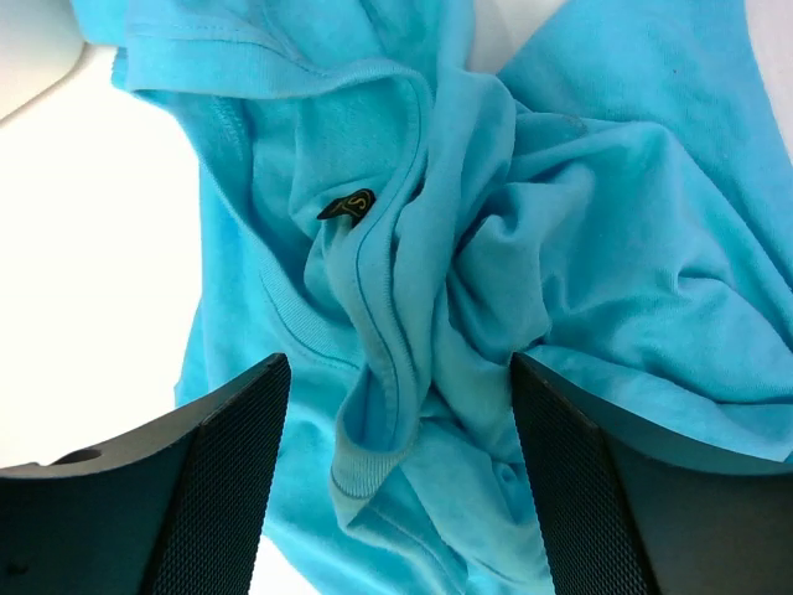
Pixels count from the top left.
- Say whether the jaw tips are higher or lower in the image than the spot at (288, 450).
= higher
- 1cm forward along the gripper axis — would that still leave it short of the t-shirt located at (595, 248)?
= yes
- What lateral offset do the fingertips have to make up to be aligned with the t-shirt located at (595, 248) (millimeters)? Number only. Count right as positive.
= 66
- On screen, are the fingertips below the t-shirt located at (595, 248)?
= yes
